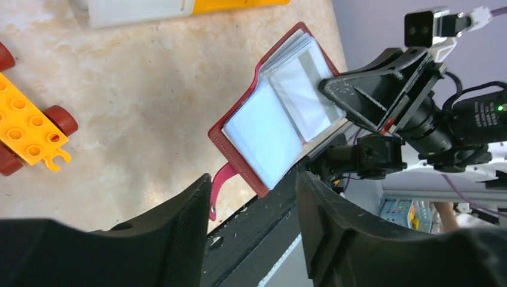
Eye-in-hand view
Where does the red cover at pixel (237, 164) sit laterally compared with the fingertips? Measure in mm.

18 millimetres left

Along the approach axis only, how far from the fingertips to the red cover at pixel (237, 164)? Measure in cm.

approximately 5.2 centimetres

